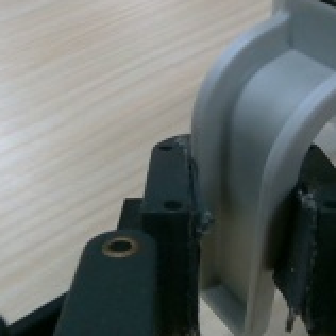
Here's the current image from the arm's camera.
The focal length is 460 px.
Is the grey handle at (277, 98) more distant from the camera than 36 millimeters? yes
Which is nearer in depth, the point at (298, 260) or the point at (64, 167)? the point at (298, 260)
Checking: how far is the grey handle at (277, 98) from the point at (298, 260)? Measure in millimetres. Roughly is fine. 28 millimeters
Work out how far the point at (187, 249) is from the camera's viewpoint. Measure in millimetres. Roughly is fine. 75 millimeters
Who's farther from the camera here, the point at (128, 241) or the point at (37, 253)? the point at (37, 253)
Find the depth of the point at (281, 22). Measure in millimetres. Roughly is fine. 81 millimeters
How far away from the viewer does the point at (245, 205) sit? Measure in millimetres. Roughly is fine. 86 millimeters
